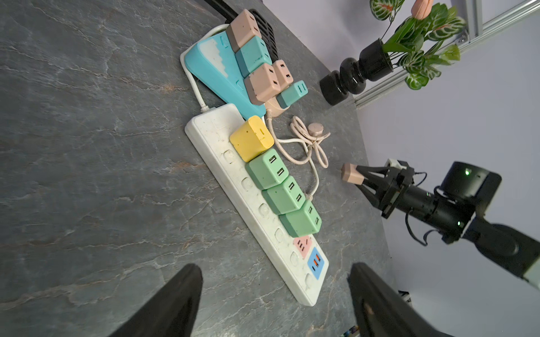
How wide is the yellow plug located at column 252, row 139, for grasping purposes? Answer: 4.8 cm
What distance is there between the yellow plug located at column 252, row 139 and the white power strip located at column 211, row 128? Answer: 5.5 cm
